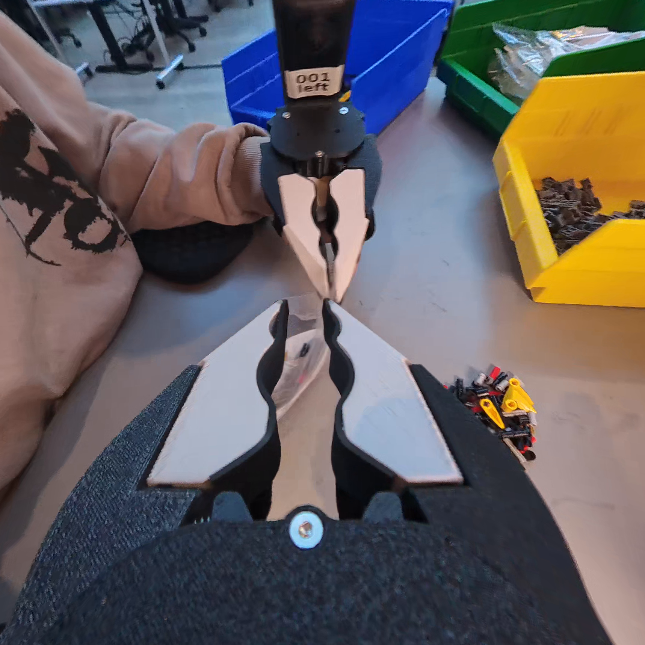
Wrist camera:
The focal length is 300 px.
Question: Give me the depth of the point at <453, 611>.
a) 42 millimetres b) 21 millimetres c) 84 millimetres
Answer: a) 42 millimetres

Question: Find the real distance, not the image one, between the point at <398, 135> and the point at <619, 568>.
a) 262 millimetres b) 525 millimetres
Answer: b) 525 millimetres

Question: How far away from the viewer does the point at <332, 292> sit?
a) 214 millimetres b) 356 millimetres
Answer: a) 214 millimetres

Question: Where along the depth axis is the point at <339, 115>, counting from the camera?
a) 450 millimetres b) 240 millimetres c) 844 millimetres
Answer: b) 240 millimetres

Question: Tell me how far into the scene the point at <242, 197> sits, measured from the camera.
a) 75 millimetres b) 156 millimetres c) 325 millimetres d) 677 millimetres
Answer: c) 325 millimetres

